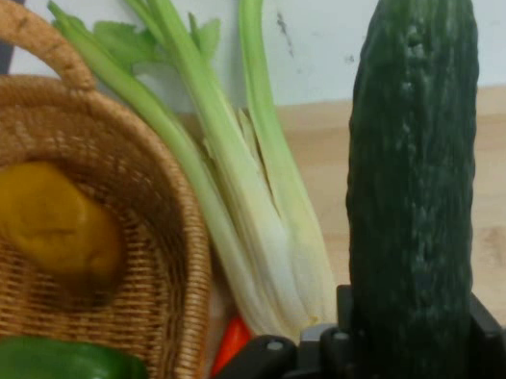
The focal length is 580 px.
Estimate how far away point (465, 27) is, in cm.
13.2
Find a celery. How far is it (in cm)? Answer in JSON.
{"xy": [244, 203], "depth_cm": 33.6}
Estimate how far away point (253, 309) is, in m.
0.317
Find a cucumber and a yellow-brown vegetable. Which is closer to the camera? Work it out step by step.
Cucumber: at (413, 184), depth ≈ 13.2 cm
Yellow-brown vegetable: at (59, 227), depth ≈ 31.6 cm
Compare the depths: 13.2 < 31.6
Closer to the camera: cucumber
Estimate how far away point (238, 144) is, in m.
0.355
